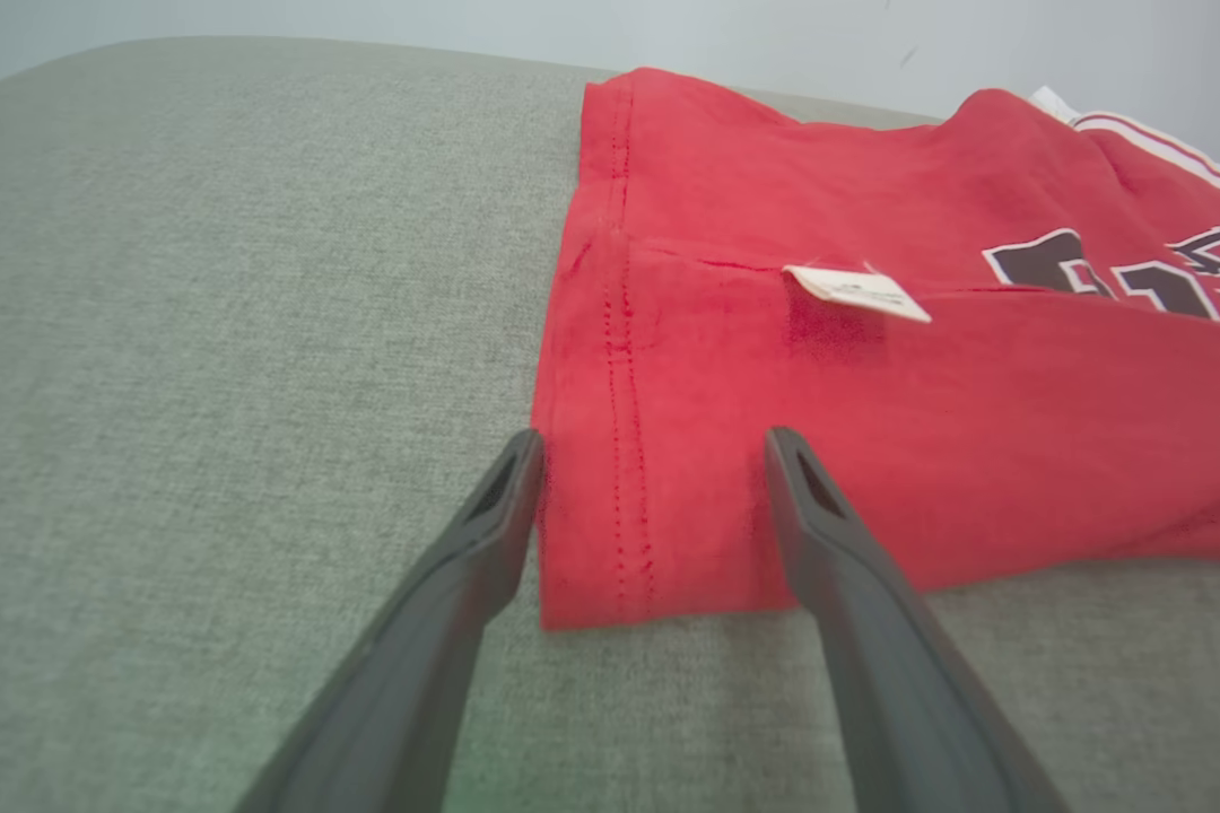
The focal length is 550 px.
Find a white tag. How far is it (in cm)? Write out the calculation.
Pixel: (870, 291)
Endpoints: (784, 271), (914, 301)
Apparent size = sqrt((914 - 784)^2 + (301 - 271)^2) = 133 px
Real size ≈ 3.4 cm
Distance = focal length * real size / apparent size = 550 * 3.4 / 133 = 14.1 cm
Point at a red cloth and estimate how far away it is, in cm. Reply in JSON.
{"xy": [1061, 427], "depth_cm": 13.5}
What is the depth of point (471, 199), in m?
0.183
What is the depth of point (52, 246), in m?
0.150
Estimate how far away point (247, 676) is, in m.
0.093
